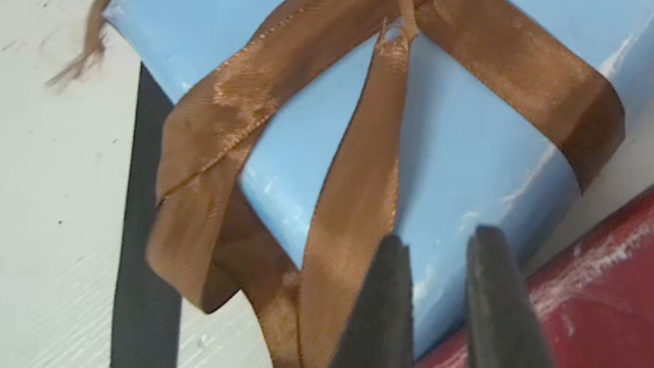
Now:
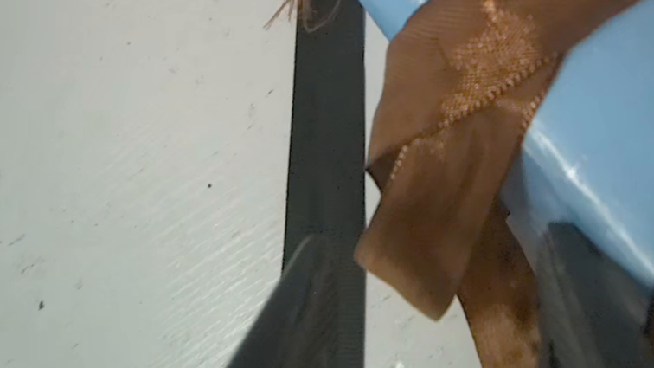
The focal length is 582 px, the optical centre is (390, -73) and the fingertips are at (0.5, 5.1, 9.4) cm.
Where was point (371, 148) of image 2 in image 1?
[158, 191]
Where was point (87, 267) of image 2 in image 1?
out of view
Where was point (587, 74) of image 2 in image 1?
[280, 128]
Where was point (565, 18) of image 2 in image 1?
[266, 99]
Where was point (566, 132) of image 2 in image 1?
[265, 165]
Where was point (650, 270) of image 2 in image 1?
[301, 237]
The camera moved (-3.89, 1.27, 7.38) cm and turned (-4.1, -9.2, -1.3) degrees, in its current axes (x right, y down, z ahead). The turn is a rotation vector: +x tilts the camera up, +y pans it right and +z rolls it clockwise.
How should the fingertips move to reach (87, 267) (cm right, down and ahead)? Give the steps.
In image 1: out of view, so can't triangulate
Estimated depth ≈ 20.1 cm
Right of the camera ≈ -10.6 cm
Down from the camera ≈ 11.0 cm
Offset = (right, down, depth) - fingertips = (-10.6, 11.0, 20.1) - (0.5, 5.1, 9.4) = (-11.1, 5.9, 10.7) cm
If I closed now, would that point be between the fingertips? no
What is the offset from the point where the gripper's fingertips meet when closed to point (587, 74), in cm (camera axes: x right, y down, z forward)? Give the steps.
In image 1: (280, 128)
Lens distortion: small
Without the rotation = (280, 128) rotated by (4.1, 9.2, 1.3) degrees = (372, 78)
Parallax in x = 372 - 587 = -215 px
Pixels from centre = 372 - 390 = -18 px
Depth = (focal length * move right - pixels from centre * move ahead) / parallax = (582 * (-3.89) - (-18) * 7.38) / (-215) = (-2263.98 - (-132.84)) / (-215) = -2131.14 / (-215) = 9.9 cm
Right of the camera ≈ 3.3 cm
Down from the camera ≈ 2.3 cm
Offset = (right, down, depth) - fingertips = (3.3, 2.3, 9.9) - (0.5, 5.1, 9.4) = (2.8, -2.8, 0.5) cm
If I closed now, would that point be between the fingertips? no
